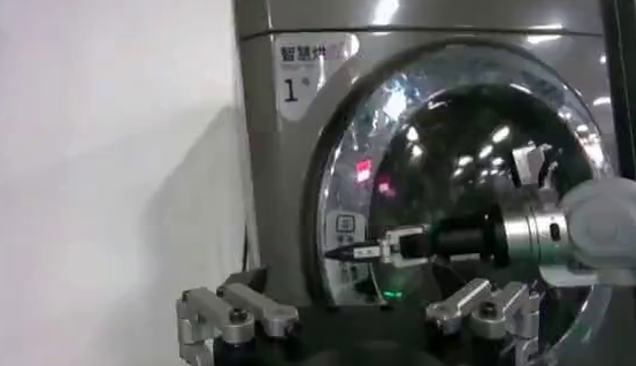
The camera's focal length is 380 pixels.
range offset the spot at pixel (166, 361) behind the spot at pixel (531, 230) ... 31 inches.
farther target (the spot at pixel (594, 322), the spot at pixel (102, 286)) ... The spot at pixel (102, 286).
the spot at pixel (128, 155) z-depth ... 47 inches.
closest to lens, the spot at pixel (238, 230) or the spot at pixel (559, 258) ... The spot at pixel (559, 258).
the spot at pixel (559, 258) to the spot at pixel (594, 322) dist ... 14 inches.
